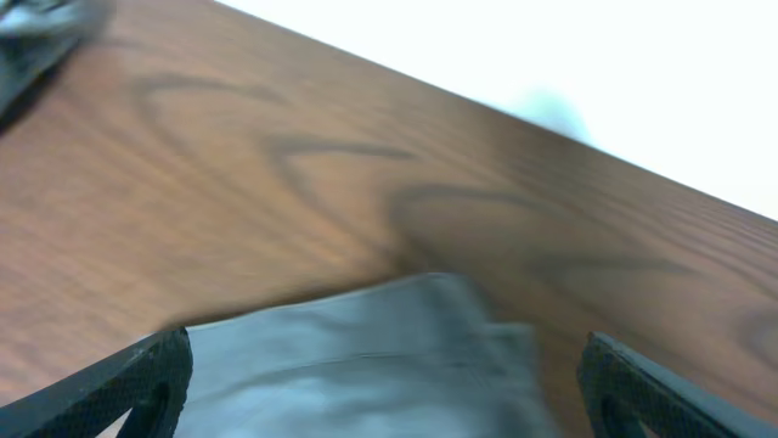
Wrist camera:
| fingertip plane to the grey cloth at <384, 360> (centimeters) | 7.1 |
